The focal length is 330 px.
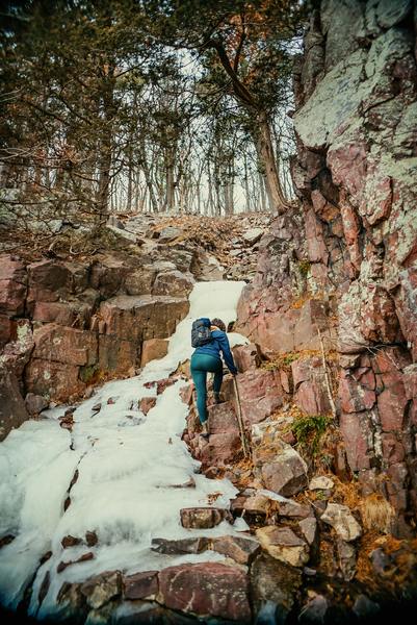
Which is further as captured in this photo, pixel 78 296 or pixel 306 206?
pixel 78 296

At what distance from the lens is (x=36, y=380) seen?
25.7 feet

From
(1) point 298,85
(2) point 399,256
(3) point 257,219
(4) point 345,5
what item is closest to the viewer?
(2) point 399,256

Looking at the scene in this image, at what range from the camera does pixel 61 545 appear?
4.18 metres

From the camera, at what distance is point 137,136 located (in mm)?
8359

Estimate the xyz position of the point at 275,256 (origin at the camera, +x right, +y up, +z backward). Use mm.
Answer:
(1718, 1437, -8602)

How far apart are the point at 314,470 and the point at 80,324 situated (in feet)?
22.4

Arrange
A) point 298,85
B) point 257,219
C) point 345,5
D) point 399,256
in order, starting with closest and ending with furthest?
point 399,256 < point 345,5 < point 298,85 < point 257,219

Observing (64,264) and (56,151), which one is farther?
(64,264)

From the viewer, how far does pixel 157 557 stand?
3.79 meters

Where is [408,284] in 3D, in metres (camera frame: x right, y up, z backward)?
(2.46, 0.34, -4.11)

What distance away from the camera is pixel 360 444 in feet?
14.8

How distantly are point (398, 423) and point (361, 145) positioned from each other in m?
4.15

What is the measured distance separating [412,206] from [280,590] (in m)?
4.68

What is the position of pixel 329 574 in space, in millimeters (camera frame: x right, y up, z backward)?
(1268, -2749, -3502)

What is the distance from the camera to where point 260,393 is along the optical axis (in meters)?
6.21

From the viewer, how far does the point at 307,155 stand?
7012 mm

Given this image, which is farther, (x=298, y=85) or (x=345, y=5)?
(x=298, y=85)

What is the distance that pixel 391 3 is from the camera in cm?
529

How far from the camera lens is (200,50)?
7.96 meters

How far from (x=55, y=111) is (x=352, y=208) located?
6687 millimetres

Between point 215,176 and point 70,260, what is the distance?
5730 millimetres

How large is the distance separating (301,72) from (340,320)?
5.98 m
